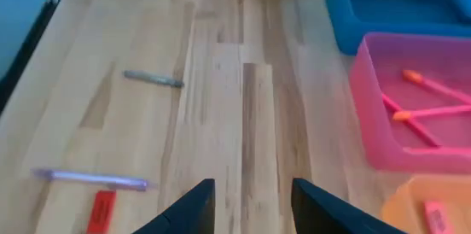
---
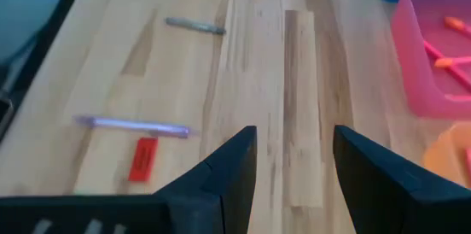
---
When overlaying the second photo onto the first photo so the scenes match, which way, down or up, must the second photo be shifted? down
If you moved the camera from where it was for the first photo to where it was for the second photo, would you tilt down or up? down
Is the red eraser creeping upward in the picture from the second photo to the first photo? no
